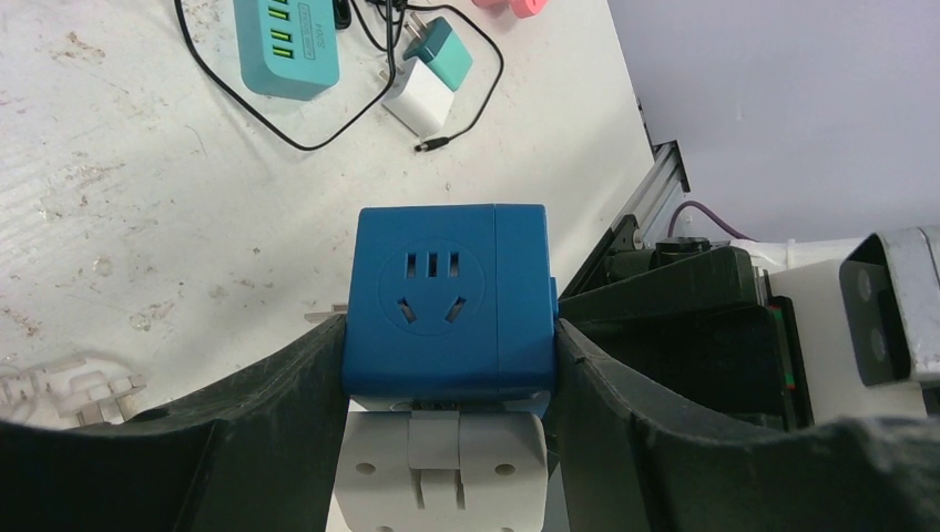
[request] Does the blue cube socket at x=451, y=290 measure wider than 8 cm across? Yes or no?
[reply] no
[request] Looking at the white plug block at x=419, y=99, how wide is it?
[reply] 4.7 cm
